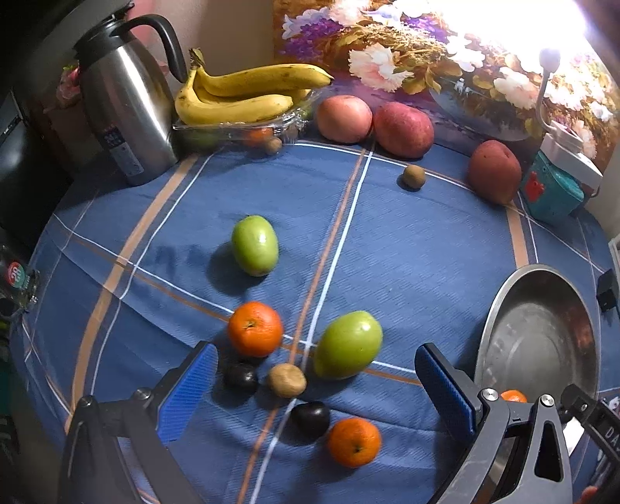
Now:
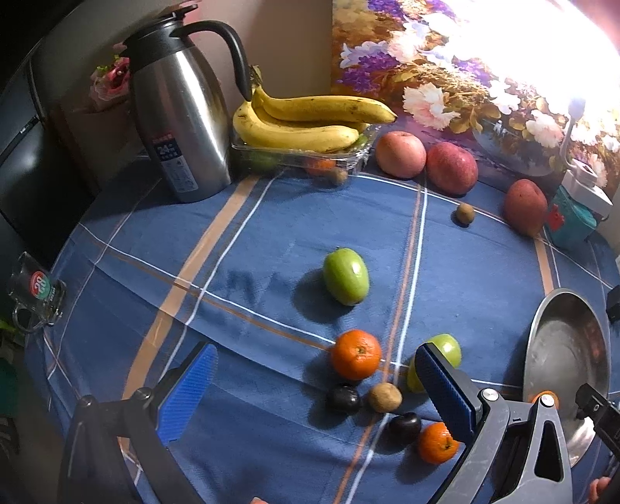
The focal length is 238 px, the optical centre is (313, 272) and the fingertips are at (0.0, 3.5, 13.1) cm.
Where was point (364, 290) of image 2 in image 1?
[271, 259]
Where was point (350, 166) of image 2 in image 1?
[277, 132]
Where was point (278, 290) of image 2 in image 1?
[195, 263]
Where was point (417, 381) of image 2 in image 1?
[327, 365]
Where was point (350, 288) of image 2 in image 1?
[254, 257]
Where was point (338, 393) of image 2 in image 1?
[233, 369]
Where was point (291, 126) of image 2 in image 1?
[228, 102]
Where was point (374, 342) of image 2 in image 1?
[272, 316]
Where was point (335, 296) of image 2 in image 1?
[241, 266]
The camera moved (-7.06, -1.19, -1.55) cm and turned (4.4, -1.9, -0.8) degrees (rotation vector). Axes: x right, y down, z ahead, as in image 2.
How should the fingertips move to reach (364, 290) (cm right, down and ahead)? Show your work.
In image 1: (271, 259)
Lens distortion: small
With the camera's turn undone = (271, 259) rotated by (-4.4, 1.9, 0.8) degrees = (279, 277)
Shift in x = 279 - 364 = -85 px
Pixels from centre = 279 - 313 = -34 px
Depth = (focal length * move right - pixels from centre * move ahead) / shift = (238 * (-7.06) - (-34) * (-1.55)) / (-85) = (-1680.28 - 52.7) / (-85) = -1732.98 / (-85) = 20.4 cm
Right of the camera = (x - centre x) * depth / focal length = (364 - 313) * 20.4 / 238 = 4.4 cm
Down from the camera = (y - centre y) * depth / focal length = (290 - 272) * 20.4 / 238 = 1.5 cm
Offset = (right, down, depth) - fingertips = (4.4, 1.5, 20.4) - (0.0, 3.5, 13.1) = (4.4, -2.0, 7.3) cm
Between the fingers? no
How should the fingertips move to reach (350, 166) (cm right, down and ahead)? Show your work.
In image 1: (277, 132)
Lens distortion: too large to triangulate
Estimated depth ~ 25.9 cm
Right of the camera ~ 4.3 cm
Down from the camera ~ -12.6 cm
Offset = (right, down, depth) - fingertips = (4.3, -12.6, 25.9) - (0.0, 3.5, 13.1) = (4.3, -16.1, 12.8) cm
Between the fingers? no
